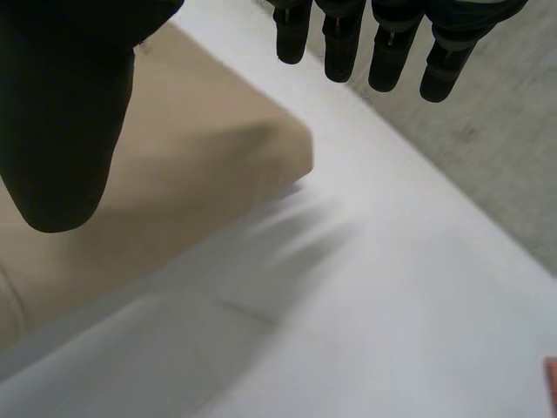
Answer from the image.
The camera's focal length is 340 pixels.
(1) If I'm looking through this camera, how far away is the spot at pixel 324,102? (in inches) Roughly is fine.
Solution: 20in
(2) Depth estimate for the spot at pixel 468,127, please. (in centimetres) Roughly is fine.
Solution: 55cm
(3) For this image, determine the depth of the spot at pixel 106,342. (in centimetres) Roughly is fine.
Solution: 14cm
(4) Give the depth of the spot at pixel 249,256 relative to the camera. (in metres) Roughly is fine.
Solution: 0.22m
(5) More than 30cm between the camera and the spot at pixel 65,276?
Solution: No
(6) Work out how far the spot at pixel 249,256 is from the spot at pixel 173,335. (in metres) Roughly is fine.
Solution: 0.07m
